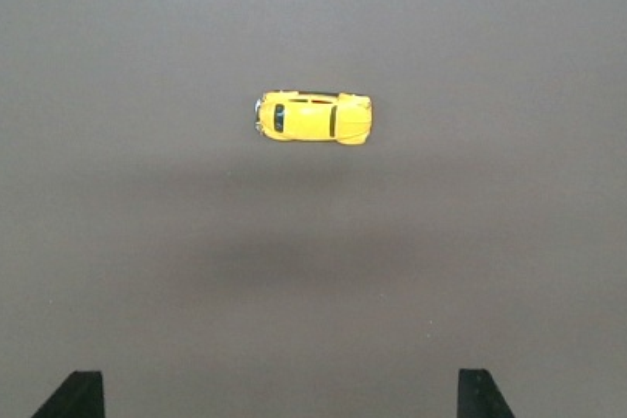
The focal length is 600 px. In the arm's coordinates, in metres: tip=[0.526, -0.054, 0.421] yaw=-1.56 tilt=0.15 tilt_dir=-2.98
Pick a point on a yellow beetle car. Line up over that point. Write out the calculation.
Yellow beetle car: pixel (290, 115)
Where the gripper would land: (298, 119)
Error right in the picture ≈ -0.008 m
Error up in the picture ≈ 0.004 m
Picture right, in the arm's axes = (cos(yaw), sin(yaw)) = (cos(-1.56), sin(-1.56)) = (0.011, -1.000)
Picture up, in the arm's axes = (-sin(yaw), cos(yaw)) = (1.000, 0.011)
Move = error right · picture right + error up · picture up = -0.008 · (0.011, -1.000) + 0.004 · (1.000, 0.011) = (0.004, 0.008) m
Goal = tip + move = (0.526, -0.054) + (0.004, 0.008) = (0.530, -0.046) m
Distance to move = √(0.004² + 0.008²) = 0.009 m
Lined up to begin with (within 0.02 m)? 0.009 < 0.02, so yes
